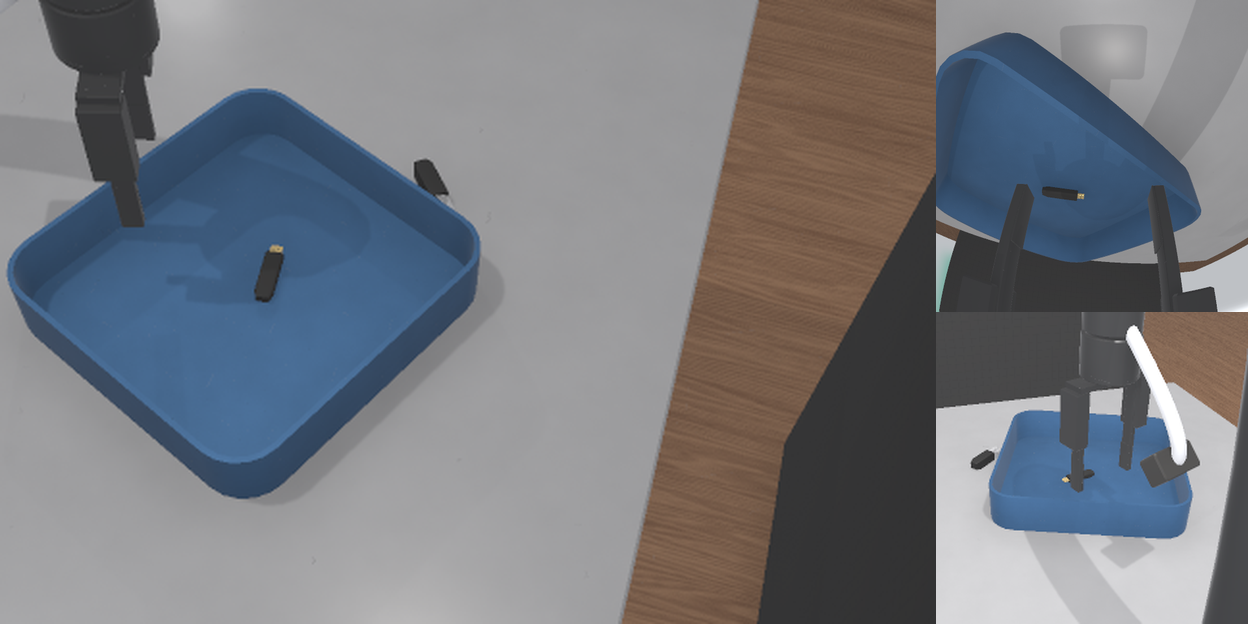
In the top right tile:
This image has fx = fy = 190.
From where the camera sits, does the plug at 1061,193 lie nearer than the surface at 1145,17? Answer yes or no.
No
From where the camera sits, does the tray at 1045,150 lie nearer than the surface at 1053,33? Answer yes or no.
No
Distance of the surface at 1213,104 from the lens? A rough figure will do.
It's 0.12 meters away.
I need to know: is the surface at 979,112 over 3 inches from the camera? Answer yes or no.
Yes
